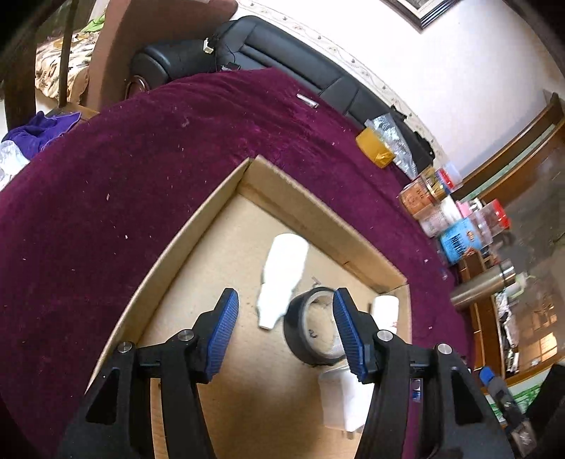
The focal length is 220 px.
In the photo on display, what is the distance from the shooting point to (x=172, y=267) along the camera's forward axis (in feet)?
0.338

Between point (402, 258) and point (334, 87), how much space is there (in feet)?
4.025

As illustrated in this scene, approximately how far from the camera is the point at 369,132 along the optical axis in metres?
0.455

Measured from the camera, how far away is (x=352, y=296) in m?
0.193

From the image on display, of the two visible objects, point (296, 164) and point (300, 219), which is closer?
point (300, 219)

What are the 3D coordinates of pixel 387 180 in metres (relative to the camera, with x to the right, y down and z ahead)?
(0.250, -0.139, 0.462)

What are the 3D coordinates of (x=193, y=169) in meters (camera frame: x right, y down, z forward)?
(-0.072, -0.056, 0.157)

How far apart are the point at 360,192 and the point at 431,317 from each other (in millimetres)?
250

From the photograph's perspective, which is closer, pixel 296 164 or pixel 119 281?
pixel 119 281

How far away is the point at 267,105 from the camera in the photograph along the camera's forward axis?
290 millimetres

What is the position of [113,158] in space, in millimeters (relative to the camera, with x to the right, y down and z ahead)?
(-125, -60, 116)

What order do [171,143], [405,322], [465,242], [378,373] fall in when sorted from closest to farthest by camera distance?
[378,373], [171,143], [405,322], [465,242]

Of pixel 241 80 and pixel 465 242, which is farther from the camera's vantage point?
pixel 465 242

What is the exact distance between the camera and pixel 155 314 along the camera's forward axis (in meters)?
0.097

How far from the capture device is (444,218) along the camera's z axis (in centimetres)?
42.1

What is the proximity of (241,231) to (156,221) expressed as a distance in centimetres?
6.2

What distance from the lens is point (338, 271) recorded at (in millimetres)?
198

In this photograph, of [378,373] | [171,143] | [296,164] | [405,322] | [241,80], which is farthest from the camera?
[241,80]

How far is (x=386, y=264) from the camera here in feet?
0.628

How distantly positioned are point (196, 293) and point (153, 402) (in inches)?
2.79

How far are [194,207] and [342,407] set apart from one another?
6.80 inches

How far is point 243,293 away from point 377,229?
0.235 m

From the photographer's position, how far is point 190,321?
107 millimetres
